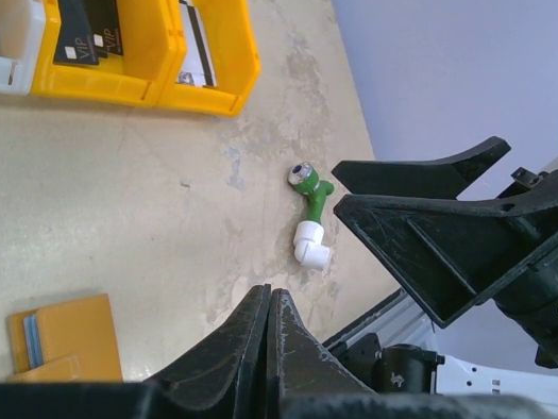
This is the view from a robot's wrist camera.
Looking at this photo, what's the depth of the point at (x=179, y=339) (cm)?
About 47.9 centimetres
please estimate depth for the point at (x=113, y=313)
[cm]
About 43.5 centimetres
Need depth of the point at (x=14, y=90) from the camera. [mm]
About 375 millimetres
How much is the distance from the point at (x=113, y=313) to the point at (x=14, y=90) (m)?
About 0.210 metres
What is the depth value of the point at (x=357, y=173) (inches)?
About 12.5 inches
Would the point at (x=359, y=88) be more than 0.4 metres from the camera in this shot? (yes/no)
Yes
